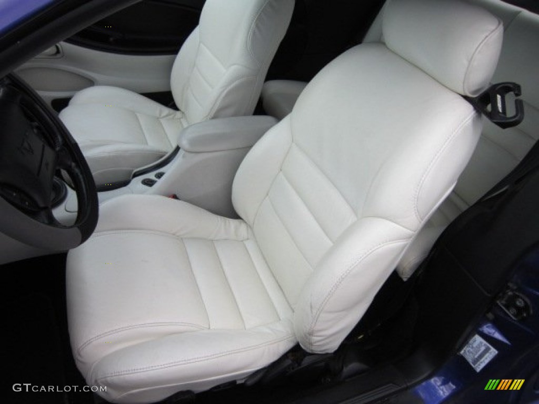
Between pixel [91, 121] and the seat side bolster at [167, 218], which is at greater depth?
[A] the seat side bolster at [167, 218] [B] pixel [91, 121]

B

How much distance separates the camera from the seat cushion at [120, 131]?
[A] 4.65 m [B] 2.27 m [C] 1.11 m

B

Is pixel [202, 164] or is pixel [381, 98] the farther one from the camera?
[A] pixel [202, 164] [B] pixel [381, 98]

A

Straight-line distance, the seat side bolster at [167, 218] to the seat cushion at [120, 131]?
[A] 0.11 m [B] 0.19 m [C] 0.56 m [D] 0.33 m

C

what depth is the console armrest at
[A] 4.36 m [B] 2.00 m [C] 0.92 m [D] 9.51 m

B

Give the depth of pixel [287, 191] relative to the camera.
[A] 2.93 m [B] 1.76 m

B

